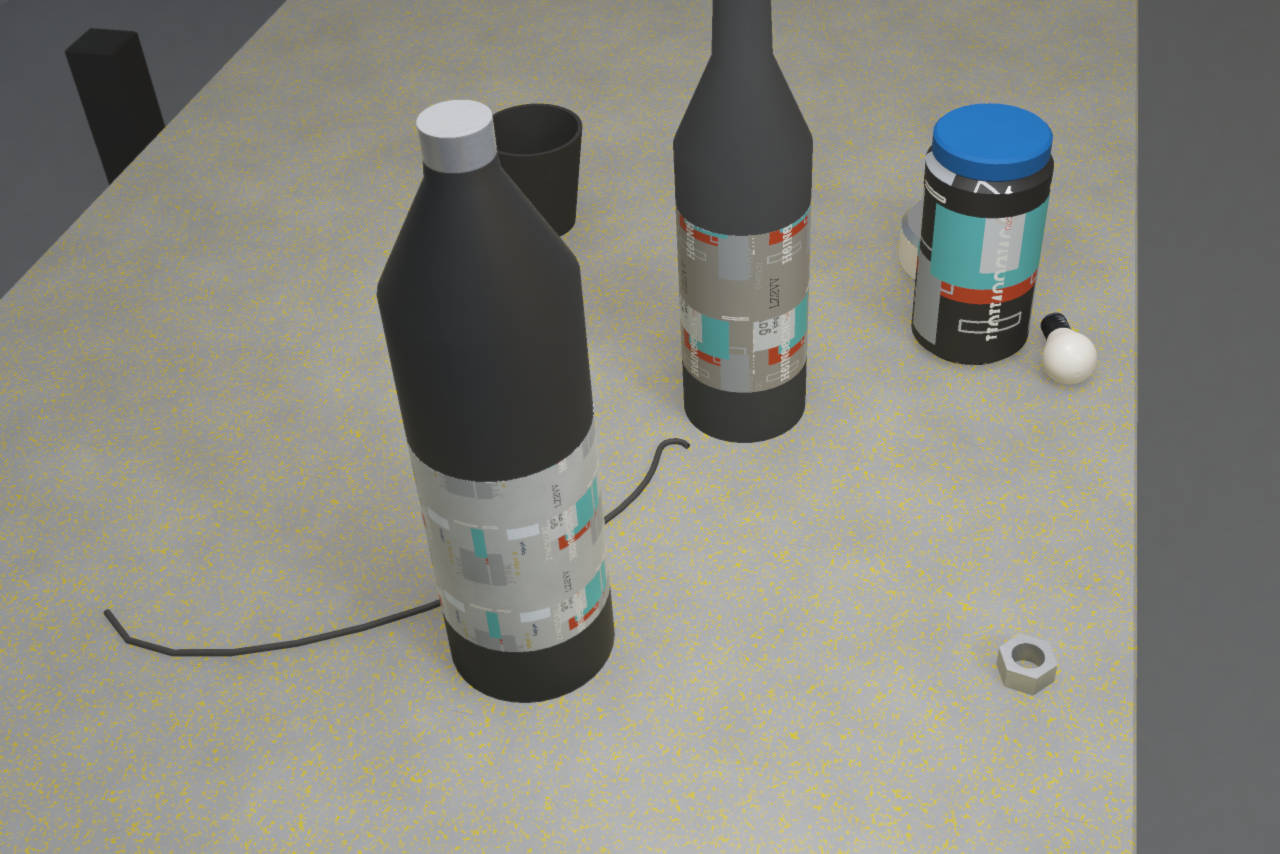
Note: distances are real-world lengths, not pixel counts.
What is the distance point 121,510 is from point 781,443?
1.302ft

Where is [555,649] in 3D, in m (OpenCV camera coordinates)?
(-0.042, 0.110, 0.731)

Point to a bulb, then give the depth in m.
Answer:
(1066, 351), 0.899 m

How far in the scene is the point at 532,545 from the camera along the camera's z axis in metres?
0.680

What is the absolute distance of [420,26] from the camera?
134.6cm

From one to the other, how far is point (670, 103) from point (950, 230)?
1.322 ft

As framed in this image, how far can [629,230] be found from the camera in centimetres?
107.6

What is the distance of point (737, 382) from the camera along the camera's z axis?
863 millimetres

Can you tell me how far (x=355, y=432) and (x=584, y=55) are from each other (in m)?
0.508

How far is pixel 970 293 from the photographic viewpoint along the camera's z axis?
0.896m

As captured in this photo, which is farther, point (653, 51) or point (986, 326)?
point (653, 51)

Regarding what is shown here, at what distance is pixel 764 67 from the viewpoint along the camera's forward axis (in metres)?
0.758

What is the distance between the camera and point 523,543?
67.8 cm

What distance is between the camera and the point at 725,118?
765mm

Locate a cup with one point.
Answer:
[543,169]

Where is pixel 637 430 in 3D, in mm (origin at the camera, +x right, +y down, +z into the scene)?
(-2, 2, 908)

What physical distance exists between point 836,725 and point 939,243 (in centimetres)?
31.3

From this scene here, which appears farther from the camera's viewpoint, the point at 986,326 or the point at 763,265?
the point at 986,326
